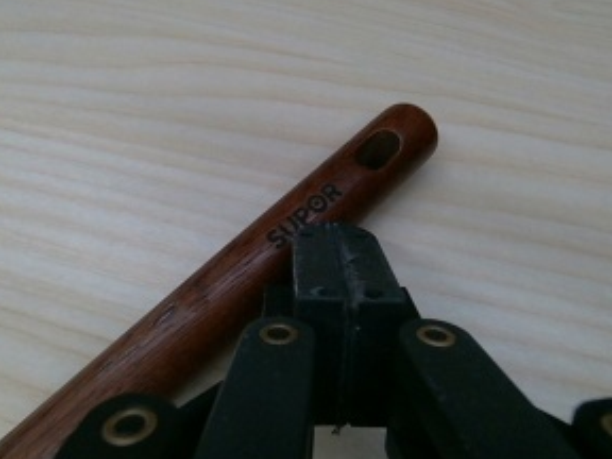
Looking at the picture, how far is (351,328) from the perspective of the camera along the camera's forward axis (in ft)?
0.245

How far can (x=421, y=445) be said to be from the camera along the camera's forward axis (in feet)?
0.218

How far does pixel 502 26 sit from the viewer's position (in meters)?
0.163

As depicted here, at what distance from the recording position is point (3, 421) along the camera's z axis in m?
0.101

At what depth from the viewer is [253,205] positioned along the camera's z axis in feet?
0.421

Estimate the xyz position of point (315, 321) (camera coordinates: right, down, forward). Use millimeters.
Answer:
(1, 15, 75)

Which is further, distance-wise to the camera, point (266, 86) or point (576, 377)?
point (266, 86)

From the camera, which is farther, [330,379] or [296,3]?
[296,3]

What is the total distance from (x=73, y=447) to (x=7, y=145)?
0.369 feet

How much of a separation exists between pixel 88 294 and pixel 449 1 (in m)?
0.155

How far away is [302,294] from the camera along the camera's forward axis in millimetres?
76

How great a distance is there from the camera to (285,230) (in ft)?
0.310

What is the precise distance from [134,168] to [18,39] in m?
0.068

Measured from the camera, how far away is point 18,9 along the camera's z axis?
154 millimetres

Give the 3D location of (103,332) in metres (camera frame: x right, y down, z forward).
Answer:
(-0.050, 0.025, 0.111)

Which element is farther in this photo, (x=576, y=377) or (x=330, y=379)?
(x=576, y=377)

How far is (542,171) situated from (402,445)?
10.1cm

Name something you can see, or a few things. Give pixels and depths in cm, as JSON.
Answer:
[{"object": "brown wooden handle", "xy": [245, 275], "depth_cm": 9.0}]
